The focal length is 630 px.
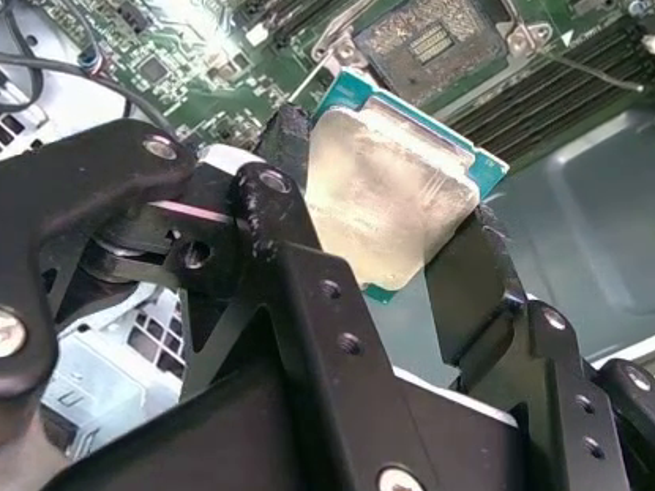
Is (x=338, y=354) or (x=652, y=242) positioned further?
(x=652, y=242)

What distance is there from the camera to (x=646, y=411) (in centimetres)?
10.4

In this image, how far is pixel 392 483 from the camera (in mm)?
63

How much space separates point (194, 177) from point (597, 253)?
21.6 cm

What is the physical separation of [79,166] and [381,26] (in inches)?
9.31

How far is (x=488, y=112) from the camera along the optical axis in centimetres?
32.3

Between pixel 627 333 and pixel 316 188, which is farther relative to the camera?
pixel 627 333

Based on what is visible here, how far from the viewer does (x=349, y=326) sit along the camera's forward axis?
82 millimetres

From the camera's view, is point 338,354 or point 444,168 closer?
point 338,354

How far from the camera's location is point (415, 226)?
15.1 cm

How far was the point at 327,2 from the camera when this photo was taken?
0.962ft

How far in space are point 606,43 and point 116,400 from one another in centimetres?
31.7

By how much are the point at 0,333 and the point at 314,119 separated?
90 millimetres

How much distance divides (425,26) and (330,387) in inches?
10.28

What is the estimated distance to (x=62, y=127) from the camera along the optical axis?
35.5 centimetres

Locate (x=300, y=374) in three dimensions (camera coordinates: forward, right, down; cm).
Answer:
(7.4, -0.3, 1.5)

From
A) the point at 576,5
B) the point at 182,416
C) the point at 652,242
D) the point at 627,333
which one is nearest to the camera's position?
the point at 182,416

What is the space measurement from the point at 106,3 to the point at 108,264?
24.4 cm

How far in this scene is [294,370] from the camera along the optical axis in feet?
0.249

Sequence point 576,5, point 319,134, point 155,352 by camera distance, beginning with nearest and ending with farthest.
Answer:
point 319,134 < point 576,5 < point 155,352

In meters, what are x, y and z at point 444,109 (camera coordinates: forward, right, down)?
(0.324, 0.061, -0.071)

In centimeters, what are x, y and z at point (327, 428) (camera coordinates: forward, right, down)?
(6.6, 0.0, 1.9)

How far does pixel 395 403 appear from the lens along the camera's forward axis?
7.4 cm
